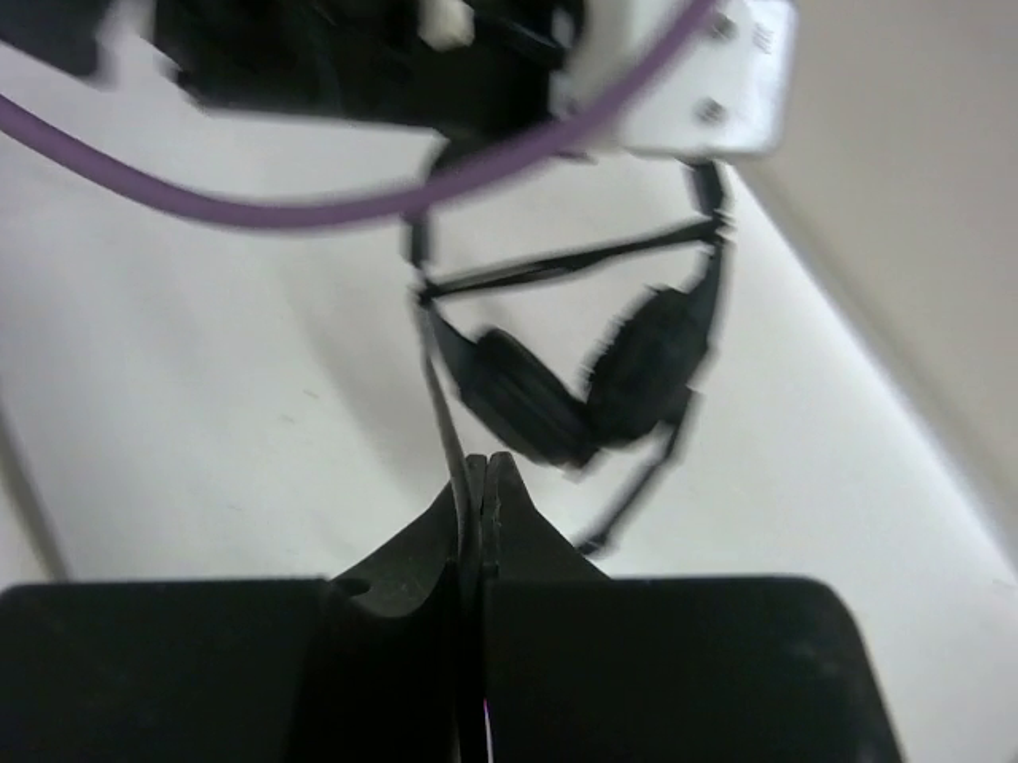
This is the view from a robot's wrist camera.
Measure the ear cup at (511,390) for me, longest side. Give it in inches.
3.4 inches end to end.
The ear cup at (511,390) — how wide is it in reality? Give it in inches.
My estimate is 1.8 inches.
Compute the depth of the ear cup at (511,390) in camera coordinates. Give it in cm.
I'd say 33.4 centimetres.
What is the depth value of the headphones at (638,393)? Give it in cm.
Approximately 33.1 centimetres.
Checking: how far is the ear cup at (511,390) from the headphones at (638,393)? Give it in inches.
About 2.6 inches.
